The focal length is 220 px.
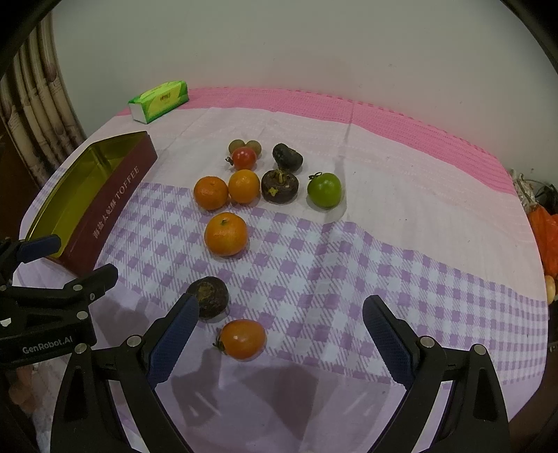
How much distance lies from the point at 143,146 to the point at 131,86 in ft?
1.984

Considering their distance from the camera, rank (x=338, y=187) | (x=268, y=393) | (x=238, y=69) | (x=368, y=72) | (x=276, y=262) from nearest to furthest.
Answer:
(x=268, y=393) < (x=276, y=262) < (x=338, y=187) < (x=368, y=72) < (x=238, y=69)

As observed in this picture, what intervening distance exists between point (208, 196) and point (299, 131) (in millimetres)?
204

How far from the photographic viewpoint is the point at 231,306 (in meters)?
0.172

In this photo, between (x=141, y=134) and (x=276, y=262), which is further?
(x=141, y=134)

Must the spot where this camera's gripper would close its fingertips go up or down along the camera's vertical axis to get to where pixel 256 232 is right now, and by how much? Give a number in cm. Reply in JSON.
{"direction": "up", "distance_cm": 4.0}

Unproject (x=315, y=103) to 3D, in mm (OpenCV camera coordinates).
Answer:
(76, -289, 401)

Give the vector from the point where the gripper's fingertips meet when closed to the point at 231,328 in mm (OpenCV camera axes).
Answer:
(-35, 27, 8)

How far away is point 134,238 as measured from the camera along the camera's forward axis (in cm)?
20.6

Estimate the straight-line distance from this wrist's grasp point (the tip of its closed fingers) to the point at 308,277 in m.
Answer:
0.063

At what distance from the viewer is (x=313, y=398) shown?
0.129 m

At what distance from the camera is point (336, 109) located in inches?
15.19

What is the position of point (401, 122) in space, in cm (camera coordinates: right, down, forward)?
(26.8, -25.2, 37.1)

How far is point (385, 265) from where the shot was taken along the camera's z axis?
0.193 metres

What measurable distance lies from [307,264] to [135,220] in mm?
209

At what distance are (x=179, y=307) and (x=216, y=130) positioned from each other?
1.094 feet

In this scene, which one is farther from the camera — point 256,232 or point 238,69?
point 238,69

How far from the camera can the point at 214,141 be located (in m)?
0.310

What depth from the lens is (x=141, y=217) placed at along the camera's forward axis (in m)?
0.223

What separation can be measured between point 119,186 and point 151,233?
93mm

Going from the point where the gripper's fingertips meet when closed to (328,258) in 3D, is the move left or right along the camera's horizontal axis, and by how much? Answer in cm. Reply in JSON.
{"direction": "right", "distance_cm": 4.2}

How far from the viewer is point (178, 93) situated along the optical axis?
1.305 ft

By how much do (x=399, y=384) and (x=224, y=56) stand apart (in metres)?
0.701

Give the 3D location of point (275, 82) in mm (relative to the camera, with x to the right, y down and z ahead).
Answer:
(-11, -389, 440)

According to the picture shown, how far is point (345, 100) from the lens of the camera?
415mm

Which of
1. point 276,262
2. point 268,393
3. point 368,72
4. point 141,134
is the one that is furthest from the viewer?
point 368,72

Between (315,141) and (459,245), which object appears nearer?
(459,245)
